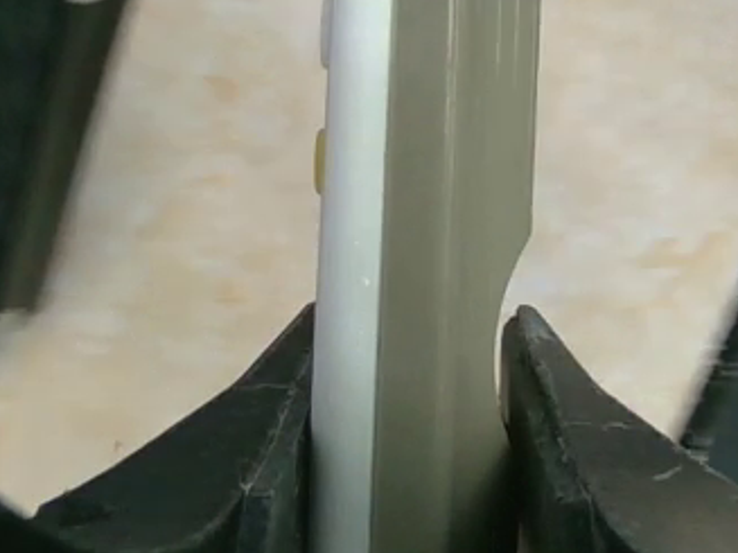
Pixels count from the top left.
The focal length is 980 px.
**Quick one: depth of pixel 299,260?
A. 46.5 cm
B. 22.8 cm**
A

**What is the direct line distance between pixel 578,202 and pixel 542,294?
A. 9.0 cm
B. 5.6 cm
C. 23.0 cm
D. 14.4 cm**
B

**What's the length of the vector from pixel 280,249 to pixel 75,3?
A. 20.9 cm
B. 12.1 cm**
A

